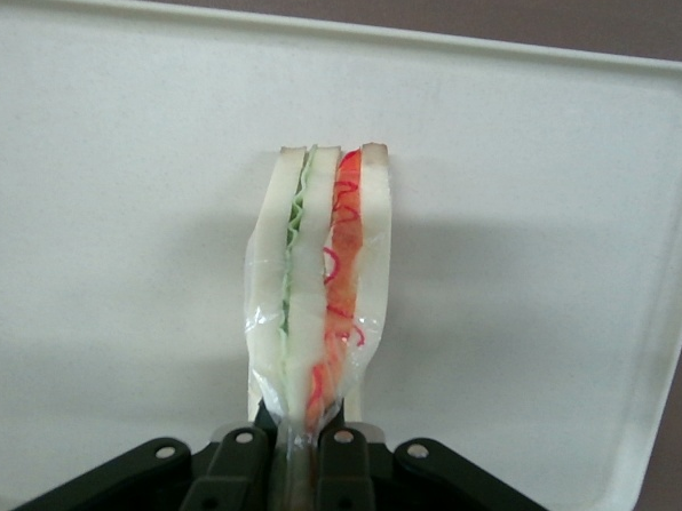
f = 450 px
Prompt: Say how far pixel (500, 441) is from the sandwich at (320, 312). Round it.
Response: About 18 cm

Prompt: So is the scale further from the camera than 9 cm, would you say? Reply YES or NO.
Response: Can't see any scale

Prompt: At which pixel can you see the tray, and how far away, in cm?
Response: (110, 209), 20 cm

